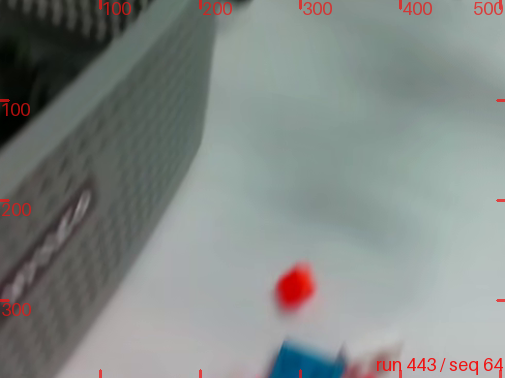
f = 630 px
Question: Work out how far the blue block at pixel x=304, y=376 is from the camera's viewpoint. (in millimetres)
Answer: 297

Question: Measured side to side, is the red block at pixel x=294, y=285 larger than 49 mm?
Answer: no

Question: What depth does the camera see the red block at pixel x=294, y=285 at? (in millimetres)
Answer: 325

